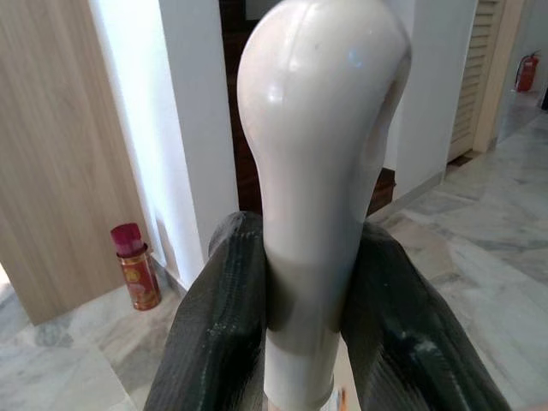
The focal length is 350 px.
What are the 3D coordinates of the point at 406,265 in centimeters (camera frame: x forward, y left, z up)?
(6.8, -2.5, -1.2)

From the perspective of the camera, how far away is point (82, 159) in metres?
1.069

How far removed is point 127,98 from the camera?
992 mm

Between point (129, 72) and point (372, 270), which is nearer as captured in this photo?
point (372, 270)

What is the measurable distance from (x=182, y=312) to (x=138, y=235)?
1.138 m

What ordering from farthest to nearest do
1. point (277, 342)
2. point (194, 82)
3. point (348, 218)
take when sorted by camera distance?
point (194, 82)
point (277, 342)
point (348, 218)

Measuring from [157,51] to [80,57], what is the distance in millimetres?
367

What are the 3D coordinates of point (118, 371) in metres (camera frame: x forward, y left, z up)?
(0.978, 0.451, -0.469)

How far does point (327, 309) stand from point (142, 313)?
1240 mm

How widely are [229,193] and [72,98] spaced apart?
1.771 ft

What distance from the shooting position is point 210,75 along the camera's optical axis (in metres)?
0.827

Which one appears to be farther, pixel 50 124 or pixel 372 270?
pixel 50 124

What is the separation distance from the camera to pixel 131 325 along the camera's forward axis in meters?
1.124

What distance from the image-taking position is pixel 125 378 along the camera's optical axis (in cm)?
95.9

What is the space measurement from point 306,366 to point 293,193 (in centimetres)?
5.3

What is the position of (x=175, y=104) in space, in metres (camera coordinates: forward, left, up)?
(0.796, 0.234, 0.231)

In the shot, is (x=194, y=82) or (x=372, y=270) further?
(x=194, y=82)

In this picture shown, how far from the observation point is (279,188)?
6.3cm

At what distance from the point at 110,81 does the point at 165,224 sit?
1.529 feet

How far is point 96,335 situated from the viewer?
1098 millimetres

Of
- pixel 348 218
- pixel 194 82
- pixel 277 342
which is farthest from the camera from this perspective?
pixel 194 82

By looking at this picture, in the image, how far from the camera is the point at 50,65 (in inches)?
37.19

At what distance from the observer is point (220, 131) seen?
890 mm
